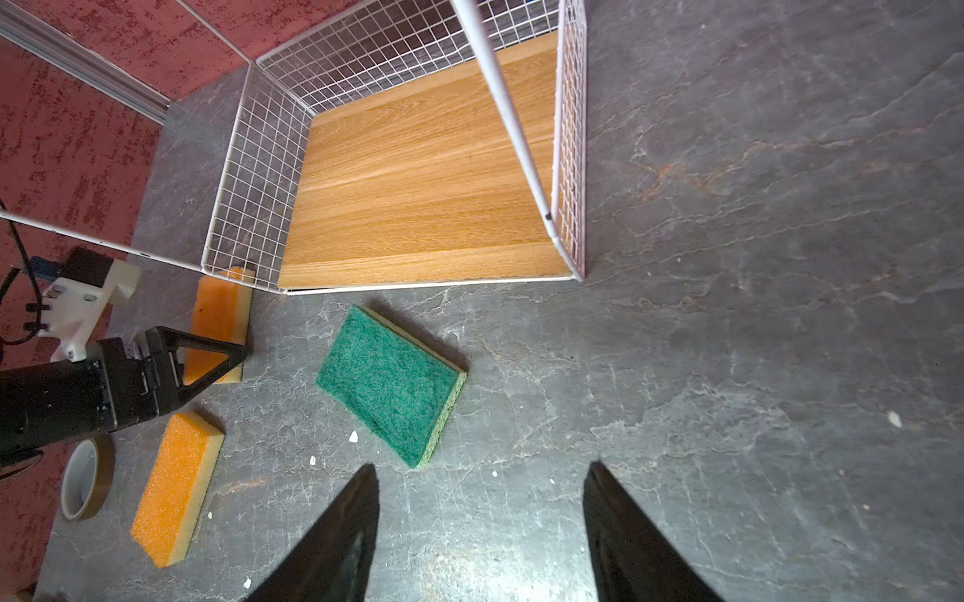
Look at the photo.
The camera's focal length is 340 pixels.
If the arm slides the green sponge at (396, 383) to the left in the image, does that move it away from or toward the orange sponge at (175, 490)?
Toward

Facing the lens head-on, would the orange sponge at (175, 490) be off to your right or left?
Right

